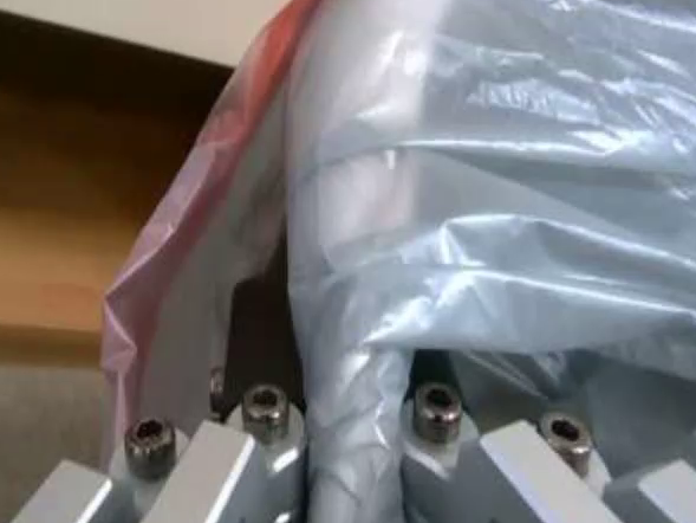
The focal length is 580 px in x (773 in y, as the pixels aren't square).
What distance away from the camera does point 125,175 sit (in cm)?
49.1

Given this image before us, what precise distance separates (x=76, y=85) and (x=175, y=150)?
0.103m

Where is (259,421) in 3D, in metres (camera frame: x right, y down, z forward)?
(-0.015, 0.021, 0.098)

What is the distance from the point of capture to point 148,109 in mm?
538

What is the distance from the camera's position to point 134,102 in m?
0.534

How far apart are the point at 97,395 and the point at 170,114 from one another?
0.701ft

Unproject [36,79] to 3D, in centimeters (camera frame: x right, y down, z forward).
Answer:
(-28.3, -12.4, 49.0)

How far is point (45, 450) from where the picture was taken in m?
0.427

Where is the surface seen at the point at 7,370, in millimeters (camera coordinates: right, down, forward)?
(-277, 67, 438)

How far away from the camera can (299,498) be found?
10.2 cm

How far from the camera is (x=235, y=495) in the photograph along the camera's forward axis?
0.264 feet

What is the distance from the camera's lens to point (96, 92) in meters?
0.517

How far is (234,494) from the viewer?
0.080 metres

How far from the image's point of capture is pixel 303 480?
102mm
